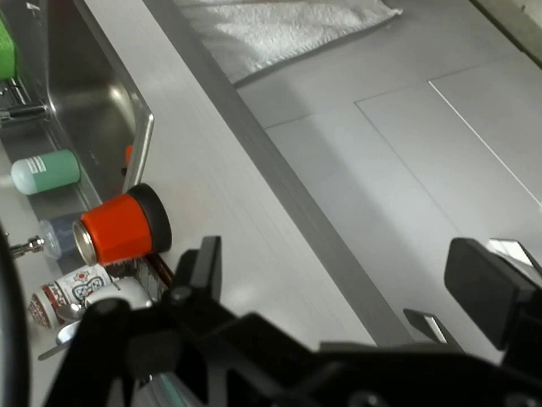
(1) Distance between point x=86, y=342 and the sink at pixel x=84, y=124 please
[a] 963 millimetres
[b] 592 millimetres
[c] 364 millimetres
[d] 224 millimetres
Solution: a
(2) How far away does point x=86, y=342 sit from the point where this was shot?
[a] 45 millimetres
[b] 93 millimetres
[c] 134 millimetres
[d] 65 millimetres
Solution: b
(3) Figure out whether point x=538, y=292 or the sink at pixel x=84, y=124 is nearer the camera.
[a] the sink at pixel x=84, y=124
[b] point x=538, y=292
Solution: b
